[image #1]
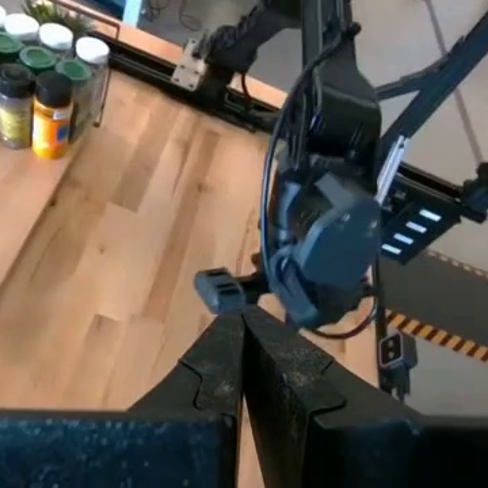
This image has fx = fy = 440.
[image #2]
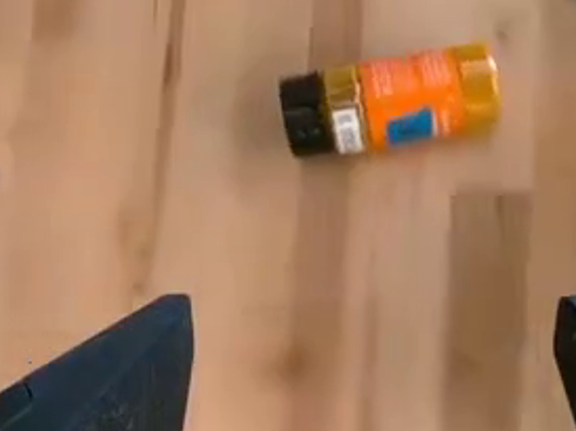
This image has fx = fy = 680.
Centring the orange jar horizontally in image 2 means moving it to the left.
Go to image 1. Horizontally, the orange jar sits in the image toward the left.
